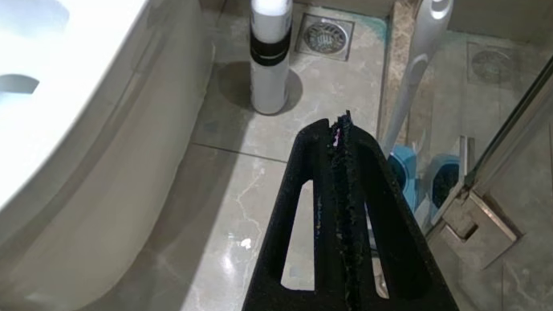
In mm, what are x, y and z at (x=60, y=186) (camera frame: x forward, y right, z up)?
(414, -174, -25)

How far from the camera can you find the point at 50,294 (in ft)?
2.086

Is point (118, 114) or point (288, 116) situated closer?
point (118, 114)

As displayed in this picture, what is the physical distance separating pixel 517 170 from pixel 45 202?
36.5cm

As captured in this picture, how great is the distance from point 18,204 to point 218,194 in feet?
1.461

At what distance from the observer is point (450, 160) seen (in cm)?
49.9

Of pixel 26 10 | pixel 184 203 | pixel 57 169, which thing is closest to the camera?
pixel 57 169

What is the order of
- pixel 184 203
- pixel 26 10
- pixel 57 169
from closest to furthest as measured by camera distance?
pixel 57 169 → pixel 26 10 → pixel 184 203

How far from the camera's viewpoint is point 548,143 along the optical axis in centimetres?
35.2

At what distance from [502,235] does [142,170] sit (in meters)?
0.457

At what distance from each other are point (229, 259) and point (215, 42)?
408 mm

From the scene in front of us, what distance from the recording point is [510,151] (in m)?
0.381

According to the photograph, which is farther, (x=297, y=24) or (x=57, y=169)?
(x=297, y=24)

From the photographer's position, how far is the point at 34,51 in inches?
24.24

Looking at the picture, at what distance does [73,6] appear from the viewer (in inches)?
17.56

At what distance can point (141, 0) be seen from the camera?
454mm

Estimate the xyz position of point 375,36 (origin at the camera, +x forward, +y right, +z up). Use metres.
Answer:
(0.956, 0.182, 0.220)

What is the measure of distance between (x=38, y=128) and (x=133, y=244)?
362mm

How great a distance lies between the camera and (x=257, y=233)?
0.770 metres

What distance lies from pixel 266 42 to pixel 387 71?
252mm

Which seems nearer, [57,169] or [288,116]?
[57,169]

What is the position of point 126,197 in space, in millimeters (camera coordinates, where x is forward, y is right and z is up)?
(666, -195, -54)

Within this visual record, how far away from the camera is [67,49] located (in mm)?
422
